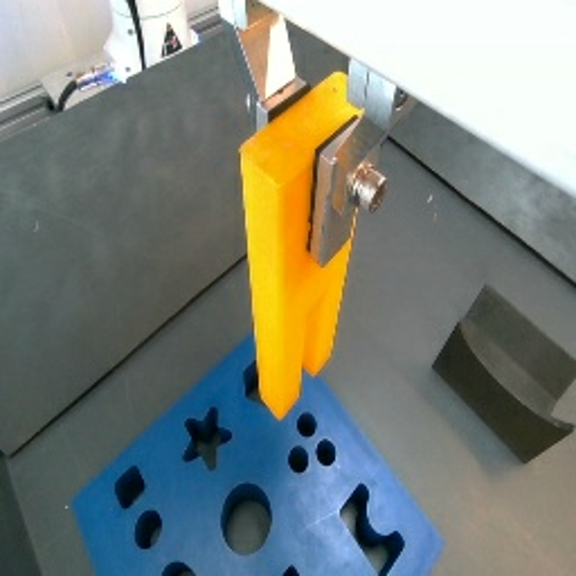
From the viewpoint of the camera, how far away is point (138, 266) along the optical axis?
413mm

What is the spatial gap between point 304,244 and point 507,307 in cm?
38.5

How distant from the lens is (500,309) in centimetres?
42.5

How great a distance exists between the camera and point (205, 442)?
0.365 meters

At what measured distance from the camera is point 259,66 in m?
0.123

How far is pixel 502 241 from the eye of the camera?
1.705ft

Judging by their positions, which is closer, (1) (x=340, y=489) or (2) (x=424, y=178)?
(1) (x=340, y=489)

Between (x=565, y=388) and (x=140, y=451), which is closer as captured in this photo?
(x=140, y=451)

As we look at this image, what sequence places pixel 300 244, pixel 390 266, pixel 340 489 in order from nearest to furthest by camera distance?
pixel 300 244 → pixel 340 489 → pixel 390 266

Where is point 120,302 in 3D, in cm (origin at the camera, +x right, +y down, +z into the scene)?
(-18.5, 1.1, 40.5)

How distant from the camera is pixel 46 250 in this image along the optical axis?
0.360 meters

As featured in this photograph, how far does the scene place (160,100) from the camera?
0.411m

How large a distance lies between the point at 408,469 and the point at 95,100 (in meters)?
0.446

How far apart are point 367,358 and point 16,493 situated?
38.7cm

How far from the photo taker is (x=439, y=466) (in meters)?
0.370

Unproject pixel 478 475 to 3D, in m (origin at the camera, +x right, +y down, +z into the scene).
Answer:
(0.207, 0.146, 0.367)

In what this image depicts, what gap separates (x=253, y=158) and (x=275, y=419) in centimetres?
25.3

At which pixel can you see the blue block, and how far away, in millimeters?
(136, 507), 300 millimeters
